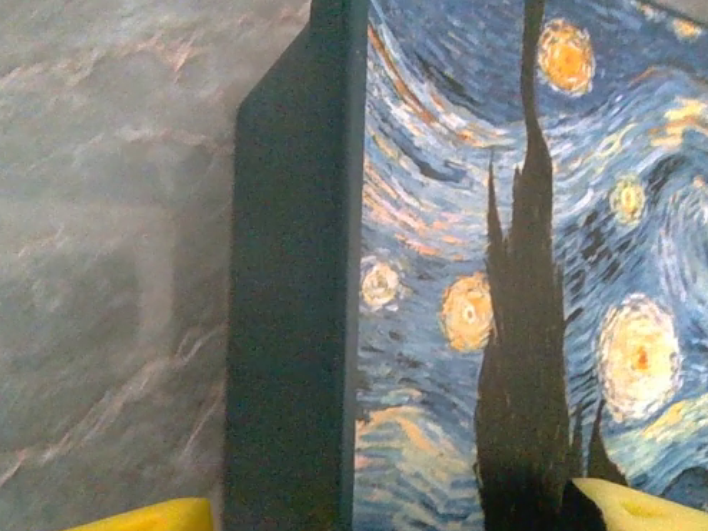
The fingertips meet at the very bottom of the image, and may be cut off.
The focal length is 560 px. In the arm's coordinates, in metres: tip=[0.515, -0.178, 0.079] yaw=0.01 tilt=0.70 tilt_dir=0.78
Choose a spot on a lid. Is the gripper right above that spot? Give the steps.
Lid: at (615, 245)
Where the gripper would land: (384, 510)
Offset right in the image ≈ 0.038 m
Offset up in the image ≈ 0.044 m
Image right, in the arm's axes = (cos(yaw), sin(yaw)) = (cos(0.01), sin(0.01)) = (1.000, 0.010)
Image up, in the arm's axes = (-sin(yaw), cos(yaw)) = (-0.010, 1.000)
Move = offset right · image right + offset up · image up = 0.038 · (1.000, 0.010) + 0.044 · (-0.010, 1.000) = (0.038, 0.044) m
New position = tip + move = (0.515, -0.178) + (0.038, 0.044) = (0.553, -0.134) m
Length of the move = √(0.038² + 0.044²) = 0.058 m
Lined up (within 0.02 m)? 0.058 ≥ 0.02, so no
